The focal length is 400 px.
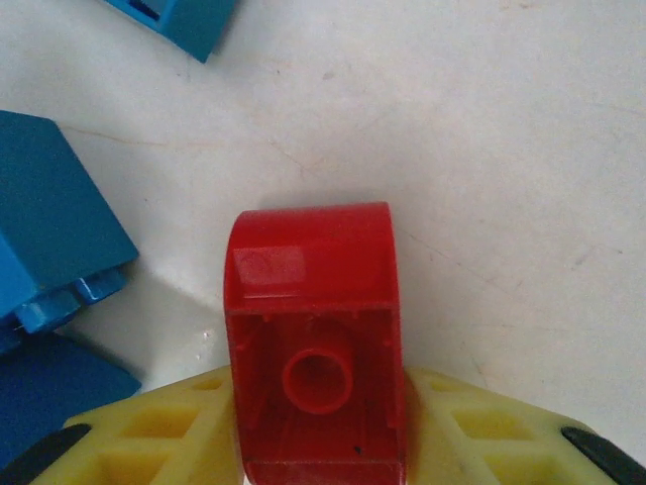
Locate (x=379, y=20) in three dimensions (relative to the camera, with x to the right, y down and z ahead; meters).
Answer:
(0.012, -0.047, 0.083)

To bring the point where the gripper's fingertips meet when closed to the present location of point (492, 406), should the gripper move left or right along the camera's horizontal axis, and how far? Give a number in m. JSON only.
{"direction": "right", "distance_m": 0.029}

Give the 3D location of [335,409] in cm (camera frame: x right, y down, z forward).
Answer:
(0.3, 3.1, 7.4)

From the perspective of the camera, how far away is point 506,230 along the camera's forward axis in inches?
3.43

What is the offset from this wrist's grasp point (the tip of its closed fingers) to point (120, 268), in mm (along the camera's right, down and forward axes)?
(-51, -27, 4)

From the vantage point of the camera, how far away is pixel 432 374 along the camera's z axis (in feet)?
0.279

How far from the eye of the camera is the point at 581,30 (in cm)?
7.9

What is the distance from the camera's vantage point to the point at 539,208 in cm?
8.6

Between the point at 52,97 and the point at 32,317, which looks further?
the point at 52,97

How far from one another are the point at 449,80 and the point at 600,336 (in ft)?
0.218

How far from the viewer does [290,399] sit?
0.075 m

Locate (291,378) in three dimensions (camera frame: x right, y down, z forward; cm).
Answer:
(-0.6, 2.6, 7.6)

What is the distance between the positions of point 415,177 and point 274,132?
0.033m

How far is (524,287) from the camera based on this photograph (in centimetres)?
8.9

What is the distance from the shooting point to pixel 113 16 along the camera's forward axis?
3.45 inches

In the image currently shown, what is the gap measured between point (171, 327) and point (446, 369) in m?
0.068

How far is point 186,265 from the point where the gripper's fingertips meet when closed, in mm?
44

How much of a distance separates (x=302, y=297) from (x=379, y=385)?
2.5cm

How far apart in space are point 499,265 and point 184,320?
0.076 metres

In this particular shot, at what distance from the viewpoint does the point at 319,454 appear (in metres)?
0.076

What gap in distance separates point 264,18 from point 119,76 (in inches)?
1.41

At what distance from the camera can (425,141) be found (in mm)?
86

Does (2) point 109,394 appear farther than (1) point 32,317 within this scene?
Yes
